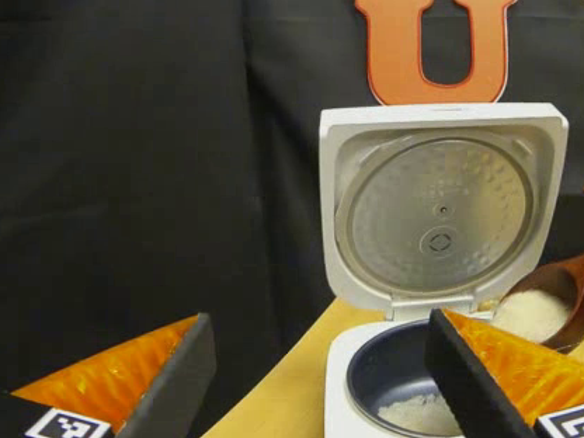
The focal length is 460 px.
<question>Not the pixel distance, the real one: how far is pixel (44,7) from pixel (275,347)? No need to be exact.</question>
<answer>93cm.</answer>
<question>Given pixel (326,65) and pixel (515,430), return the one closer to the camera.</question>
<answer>Pixel (515,430).</answer>
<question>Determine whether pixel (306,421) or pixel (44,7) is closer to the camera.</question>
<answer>Pixel (306,421).</answer>
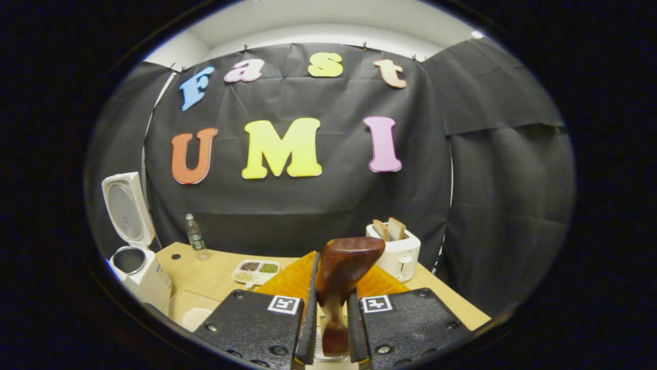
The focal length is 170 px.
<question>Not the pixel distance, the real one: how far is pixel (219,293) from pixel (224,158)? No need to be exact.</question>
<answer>63cm.</answer>
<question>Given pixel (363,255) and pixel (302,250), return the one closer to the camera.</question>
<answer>Pixel (363,255).</answer>
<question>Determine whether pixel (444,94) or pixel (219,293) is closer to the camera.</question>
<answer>Pixel (219,293).</answer>
